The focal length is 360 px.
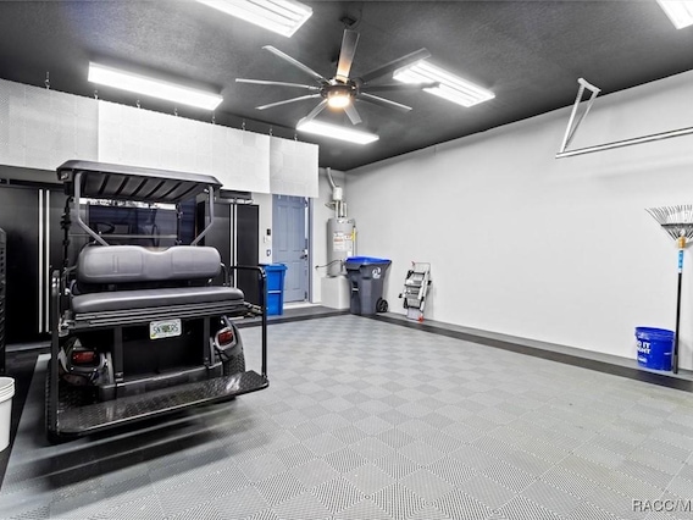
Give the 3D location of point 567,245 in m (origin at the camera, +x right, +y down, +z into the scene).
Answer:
(2.94, -0.19, 4.97)

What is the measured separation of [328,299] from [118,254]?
5888 mm

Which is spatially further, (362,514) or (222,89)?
(222,89)

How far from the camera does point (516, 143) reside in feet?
18.2

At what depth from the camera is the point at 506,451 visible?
232 centimetres

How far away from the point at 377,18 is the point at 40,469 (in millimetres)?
3951

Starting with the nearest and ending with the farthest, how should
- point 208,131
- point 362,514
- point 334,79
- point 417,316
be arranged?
point 362,514 → point 334,79 → point 208,131 → point 417,316

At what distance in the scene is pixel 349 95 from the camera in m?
3.56

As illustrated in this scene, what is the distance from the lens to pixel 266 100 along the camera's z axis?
480 centimetres

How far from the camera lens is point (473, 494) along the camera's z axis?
1.90 meters

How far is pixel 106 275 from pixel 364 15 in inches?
112

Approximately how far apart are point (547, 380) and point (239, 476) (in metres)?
3.04

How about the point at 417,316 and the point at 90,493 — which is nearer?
the point at 90,493

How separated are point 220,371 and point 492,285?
4.56m

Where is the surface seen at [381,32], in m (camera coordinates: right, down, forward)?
(0.31, -2.04, 3.27)

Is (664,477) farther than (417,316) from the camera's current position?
No

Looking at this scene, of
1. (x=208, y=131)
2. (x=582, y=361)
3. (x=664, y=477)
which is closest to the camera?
(x=664, y=477)

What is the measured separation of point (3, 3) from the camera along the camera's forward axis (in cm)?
276

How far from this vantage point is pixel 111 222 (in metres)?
5.24

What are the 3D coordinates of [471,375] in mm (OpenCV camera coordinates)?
(1269, 1176, 3764)

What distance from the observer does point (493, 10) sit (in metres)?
3.00

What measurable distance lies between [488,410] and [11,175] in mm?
6853

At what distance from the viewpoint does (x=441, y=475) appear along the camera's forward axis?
6.73ft
